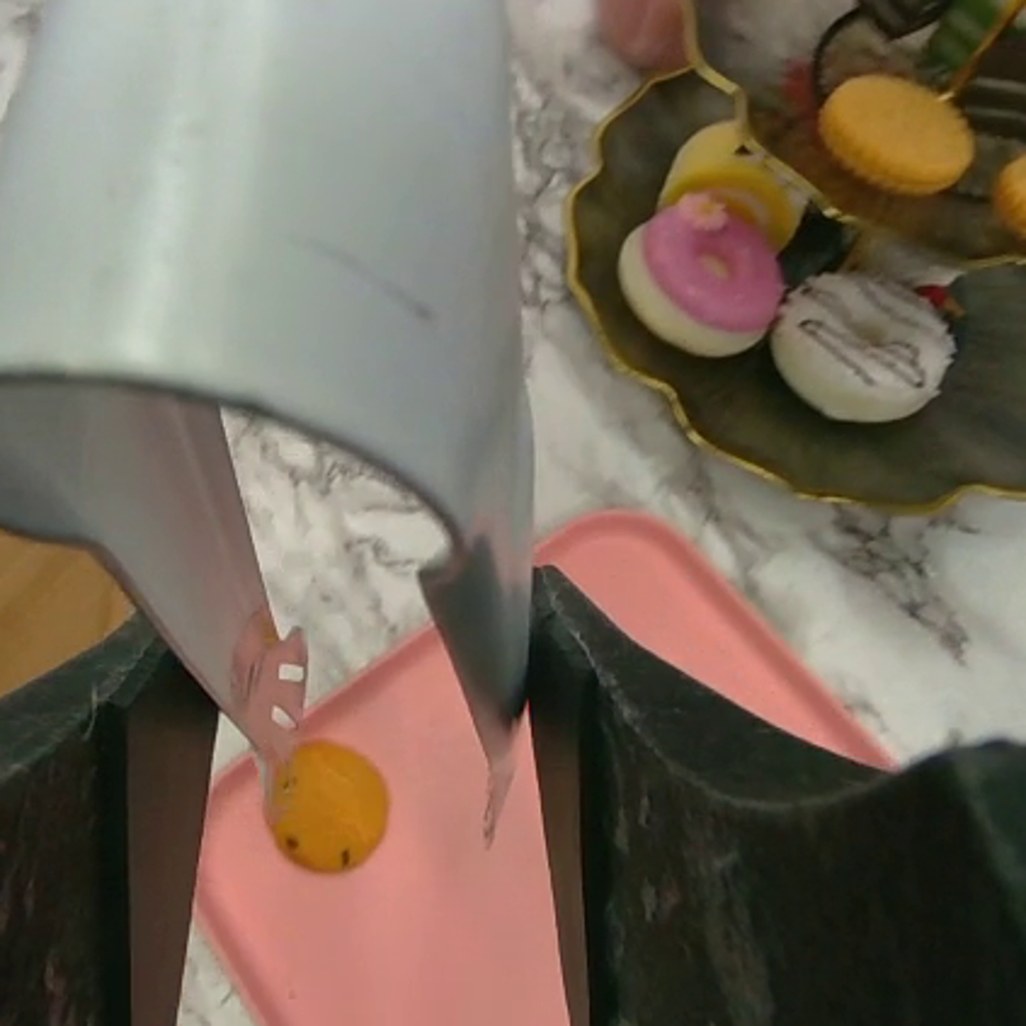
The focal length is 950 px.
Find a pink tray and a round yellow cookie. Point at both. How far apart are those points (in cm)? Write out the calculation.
Pink tray: pixel (423, 942), depth ~ 31.2 cm
Round yellow cookie: pixel (886, 127), depth ~ 30.1 cm
Difference across the image ~ 30.4 cm
Depth difference = 31.2 - 30.1 = 1.1 cm
Total distance = sqrt(difference across the image**2 + depth difference**2) = sqrt(30.4**2 + 1.1**2) = 30.4 cm
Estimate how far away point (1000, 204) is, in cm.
29.2
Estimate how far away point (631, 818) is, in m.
0.080
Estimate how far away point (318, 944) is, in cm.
31.1
